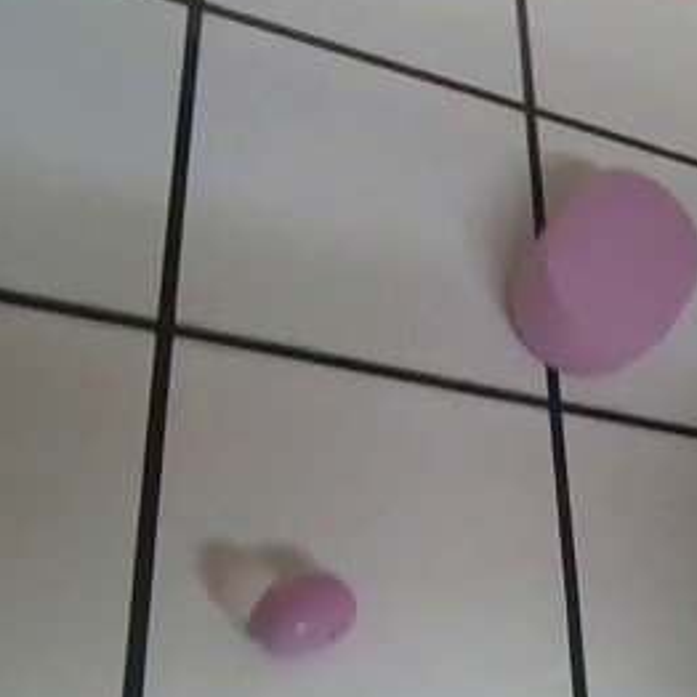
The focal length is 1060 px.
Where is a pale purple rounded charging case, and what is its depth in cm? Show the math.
Pixel: (602, 288)
Edges: (550, 227), (668, 331)
Size in the image = √((668 - 550)² + (331 - 227)²) = 157 px
Physical size ≈ 4.1 cm
Distance from the camera = focal length · physical size / size in the image = 1060 · 4.1 / 157 = 27.7 cm
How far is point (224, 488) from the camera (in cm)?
22.5
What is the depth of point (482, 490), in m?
0.25
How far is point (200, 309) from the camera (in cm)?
23.9
